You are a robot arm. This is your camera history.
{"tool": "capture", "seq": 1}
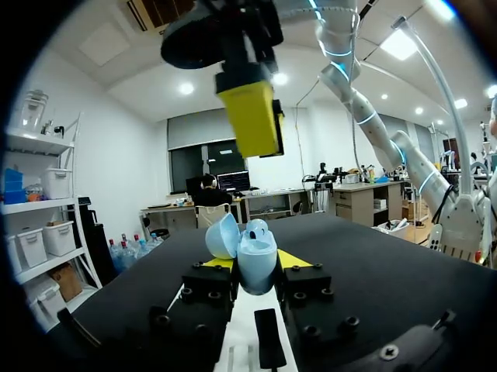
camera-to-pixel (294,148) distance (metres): 2.96
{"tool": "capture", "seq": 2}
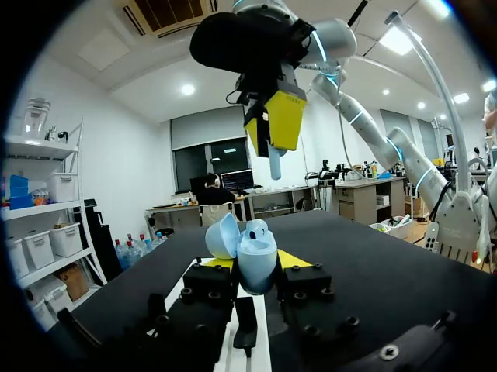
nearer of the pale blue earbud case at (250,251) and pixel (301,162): pale blue earbud case at (250,251)
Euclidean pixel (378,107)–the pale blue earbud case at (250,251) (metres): 4.47
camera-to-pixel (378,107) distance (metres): 2.77
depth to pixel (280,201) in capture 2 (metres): 2.85
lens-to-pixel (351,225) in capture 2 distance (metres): 0.44
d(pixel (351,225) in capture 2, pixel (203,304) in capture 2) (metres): 0.51
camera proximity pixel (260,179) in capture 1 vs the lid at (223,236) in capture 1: lid at (223,236) in capture 1
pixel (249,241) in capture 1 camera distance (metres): 0.10
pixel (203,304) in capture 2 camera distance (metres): 0.06
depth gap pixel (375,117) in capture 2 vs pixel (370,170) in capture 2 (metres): 0.74
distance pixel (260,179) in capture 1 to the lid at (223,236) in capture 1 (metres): 2.84
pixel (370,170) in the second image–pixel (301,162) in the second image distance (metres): 1.28
